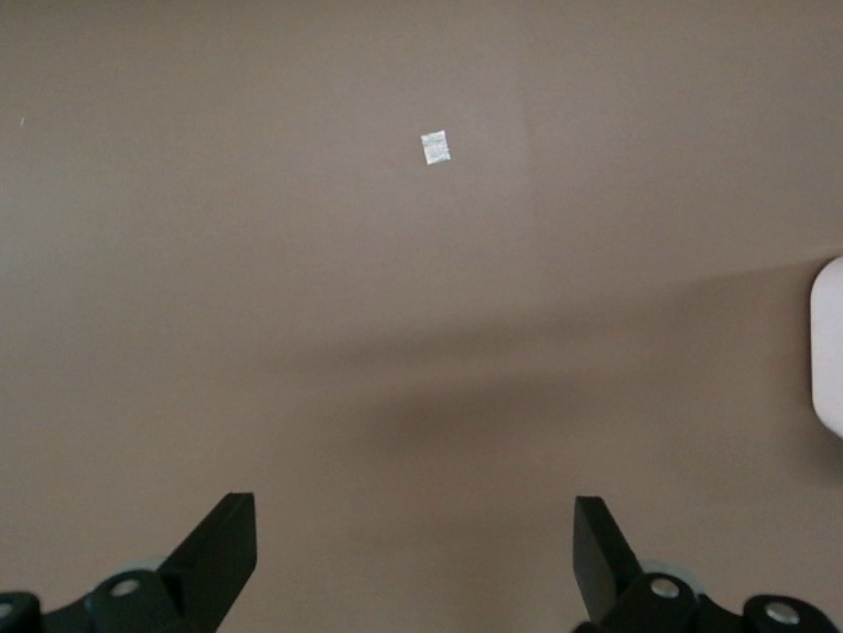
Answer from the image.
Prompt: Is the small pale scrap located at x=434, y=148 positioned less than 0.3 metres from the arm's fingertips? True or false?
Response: false

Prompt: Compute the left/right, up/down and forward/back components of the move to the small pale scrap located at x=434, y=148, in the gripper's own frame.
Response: left 0.007 metres, up 0.182 metres and forward 0.390 metres

